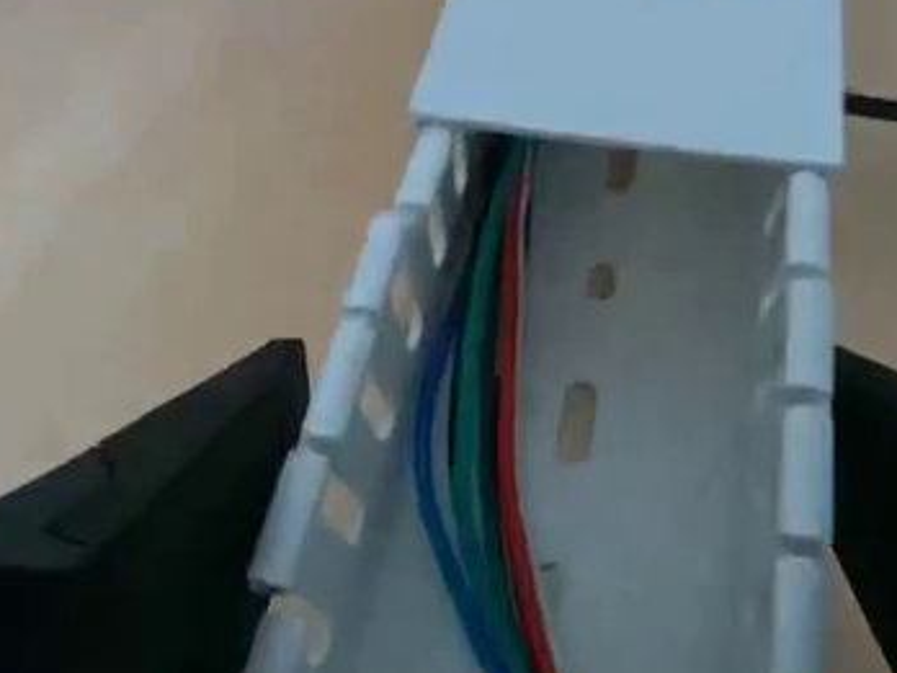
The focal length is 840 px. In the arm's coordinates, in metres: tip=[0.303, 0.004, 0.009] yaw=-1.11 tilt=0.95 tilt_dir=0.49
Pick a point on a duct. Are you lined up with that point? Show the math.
Duct: pixel (614, 403)
Going straight down, the gripper lands at: (550, 439)
Offset right in the picture ≈ 0.011 m
Offset up in the picture ≈ 0.006 m
Picture right, in the arm's axes = (cos(yaw), sin(yaw)) = (cos(-1.11), sin(-1.11)) = (0.445, -0.896)
Picture up, in the arm's axes = (-sin(yaw), cos(yaw)) = (0.896, 0.445)
Move = offset right × picture right + offset up × picture up = 0.011 × (0.445, -0.896) + 0.006 × (0.896, 0.445) = (0.010, -0.007) m
New position = tip + move = (0.303, 0.004) + (0.010, -0.007) = (0.313, -0.003) m
Length of the move = √(0.010² + (-0.007)²) = 0.012 m
Lined up (within 0.02 m)? 0.012 < 0.02, so yes
